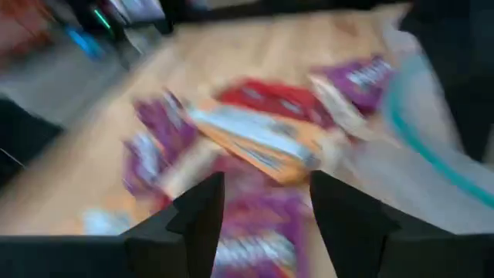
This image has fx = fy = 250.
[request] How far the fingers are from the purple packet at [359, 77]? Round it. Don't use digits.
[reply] Nineteen centimetres.
